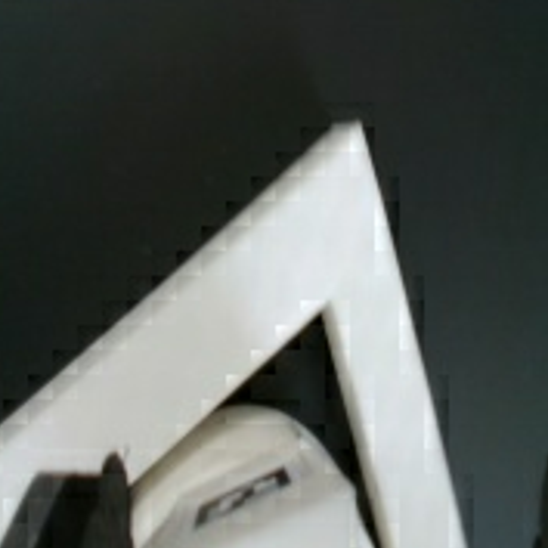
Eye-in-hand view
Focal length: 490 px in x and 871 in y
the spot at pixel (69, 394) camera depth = 0.125 metres
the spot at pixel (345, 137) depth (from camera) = 0.130 metres
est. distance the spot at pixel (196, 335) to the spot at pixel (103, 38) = 0.058 metres
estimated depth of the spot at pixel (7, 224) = 0.147 metres
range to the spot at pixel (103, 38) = 0.145 metres
